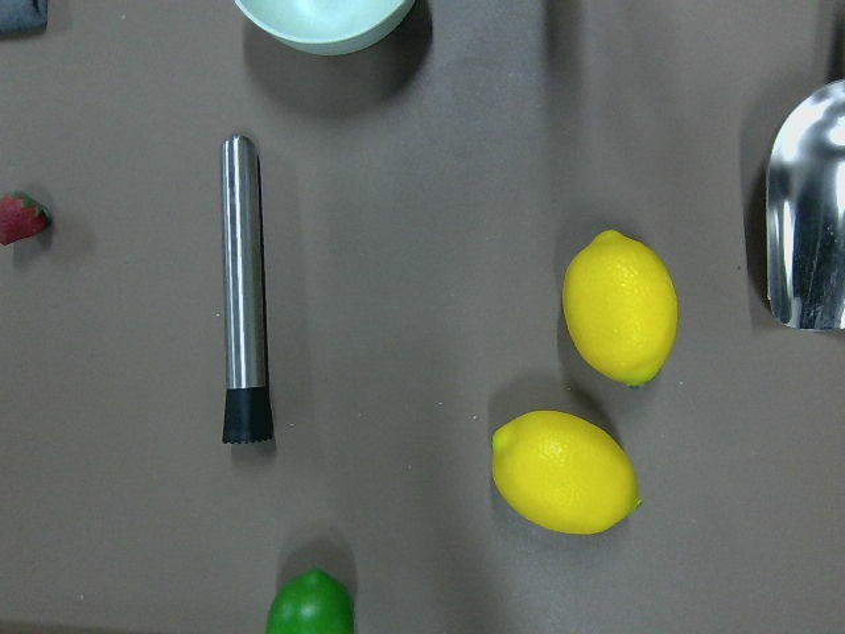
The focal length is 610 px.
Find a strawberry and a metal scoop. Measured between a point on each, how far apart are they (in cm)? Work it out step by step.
Strawberry: pixel (24, 217), depth ≈ 41.7 cm
Metal scoop: pixel (806, 178), depth ≈ 37.1 cm
Offset in the image plane ≈ 50.6 cm
Depth offset = 41.7 - 37.1 = 4.6 cm
Distance = sqrt(offset in the image plane^2 + depth offset^2) = sqrt(50.6^2 + 4.6^2) = 50.8 cm
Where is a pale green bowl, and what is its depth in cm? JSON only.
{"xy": [321, 27], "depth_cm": 42.3}
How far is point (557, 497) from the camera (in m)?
0.34
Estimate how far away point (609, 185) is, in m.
0.41
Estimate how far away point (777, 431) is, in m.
0.39
